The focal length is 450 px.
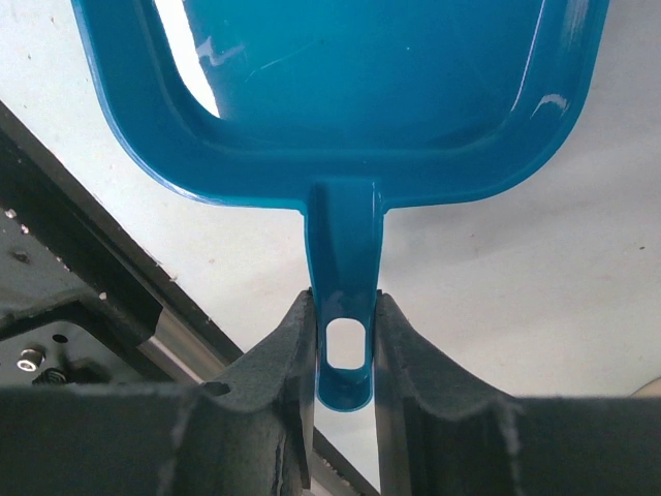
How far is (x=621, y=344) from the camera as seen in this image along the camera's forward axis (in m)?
0.222

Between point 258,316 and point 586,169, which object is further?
point 258,316

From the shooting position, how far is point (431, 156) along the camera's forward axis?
12.8 centimetres

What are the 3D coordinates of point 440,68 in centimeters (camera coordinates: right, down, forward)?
(3.1, -5.1, 12.4)

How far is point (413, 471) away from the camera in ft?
0.217

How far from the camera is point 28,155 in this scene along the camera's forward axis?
0.160 m

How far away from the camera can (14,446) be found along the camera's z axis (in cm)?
3.2

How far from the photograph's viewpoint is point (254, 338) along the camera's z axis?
218 millimetres

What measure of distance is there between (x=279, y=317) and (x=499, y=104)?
132 mm

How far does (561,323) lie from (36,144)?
0.762 feet

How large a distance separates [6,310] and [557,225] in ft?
0.777

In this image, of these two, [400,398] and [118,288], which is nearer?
[400,398]

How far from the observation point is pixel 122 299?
0.661 ft

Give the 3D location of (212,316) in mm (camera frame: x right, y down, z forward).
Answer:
(-54, 32, 208)

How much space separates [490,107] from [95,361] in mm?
208

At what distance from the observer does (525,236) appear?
17.8 centimetres

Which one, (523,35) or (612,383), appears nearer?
(523,35)
